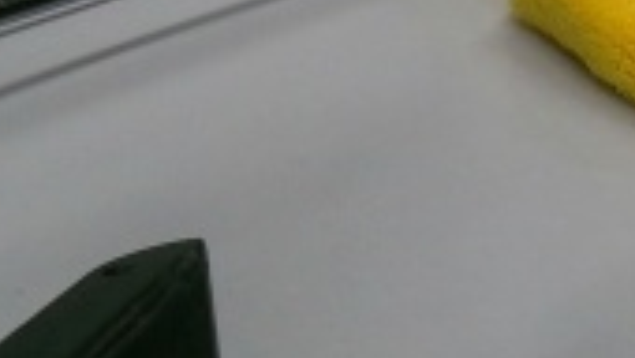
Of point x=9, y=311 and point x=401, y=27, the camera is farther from point x=401, y=27.
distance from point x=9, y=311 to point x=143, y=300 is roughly 3.4 inches
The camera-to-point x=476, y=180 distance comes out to 6.8 inches.
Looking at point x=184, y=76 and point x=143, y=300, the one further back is point x=184, y=76.
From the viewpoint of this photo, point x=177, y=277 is 3.5 inches away.
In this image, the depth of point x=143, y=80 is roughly 7.8 inches.
